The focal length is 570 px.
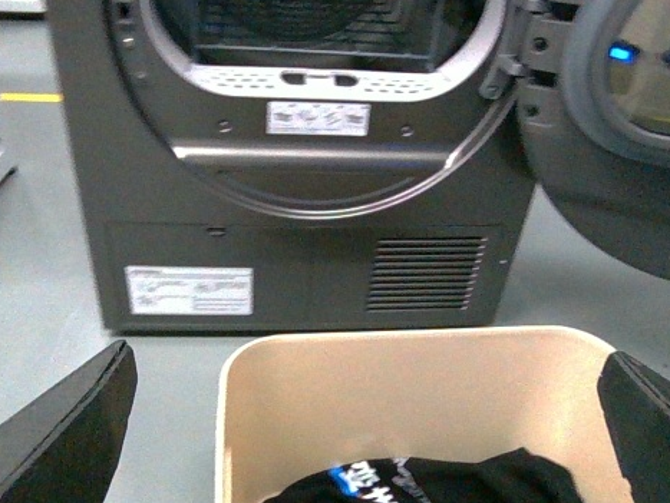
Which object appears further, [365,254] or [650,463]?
[365,254]

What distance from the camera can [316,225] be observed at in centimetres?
75.5

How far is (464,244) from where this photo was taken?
0.805m

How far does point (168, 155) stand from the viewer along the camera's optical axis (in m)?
0.697

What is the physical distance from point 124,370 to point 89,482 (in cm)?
1.8

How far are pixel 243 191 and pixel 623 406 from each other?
66.2cm

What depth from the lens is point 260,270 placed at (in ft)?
2.584

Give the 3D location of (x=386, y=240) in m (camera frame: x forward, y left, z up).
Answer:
(0.788, -0.070, 0.015)

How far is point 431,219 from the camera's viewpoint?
2.559ft

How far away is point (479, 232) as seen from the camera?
800mm

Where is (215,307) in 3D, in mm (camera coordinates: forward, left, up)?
(809, 170, -80)

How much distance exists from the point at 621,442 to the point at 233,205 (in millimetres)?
670

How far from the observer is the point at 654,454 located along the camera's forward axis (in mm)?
87

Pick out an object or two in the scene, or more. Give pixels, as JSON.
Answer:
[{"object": "hamper", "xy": [281, 437]}]

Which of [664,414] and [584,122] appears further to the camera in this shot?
[584,122]

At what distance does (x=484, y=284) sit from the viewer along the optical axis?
849mm

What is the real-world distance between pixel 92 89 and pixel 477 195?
49.5cm

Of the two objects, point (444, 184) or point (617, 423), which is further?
point (444, 184)
